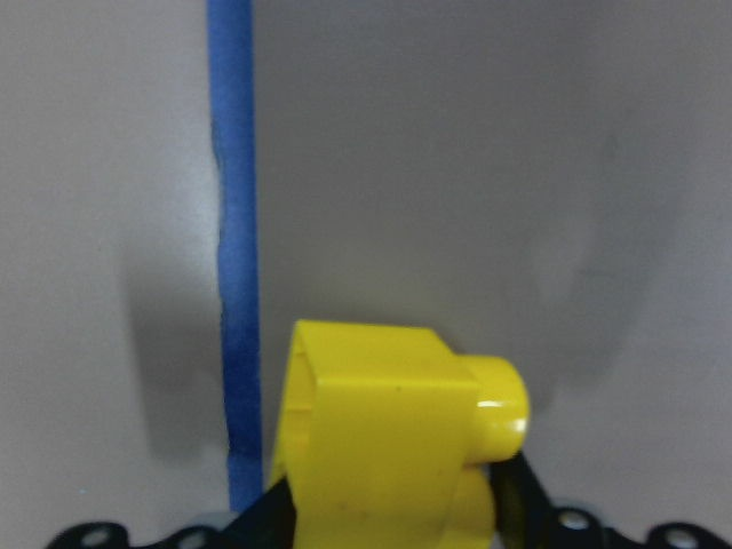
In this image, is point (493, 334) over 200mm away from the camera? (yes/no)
no
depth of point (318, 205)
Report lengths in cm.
approximately 13.7cm
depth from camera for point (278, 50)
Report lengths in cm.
approximately 12.5cm
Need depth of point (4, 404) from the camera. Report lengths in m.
approximately 0.147m
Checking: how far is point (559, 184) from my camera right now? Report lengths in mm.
approximately 140mm
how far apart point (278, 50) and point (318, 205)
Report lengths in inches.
approximately 1.5in
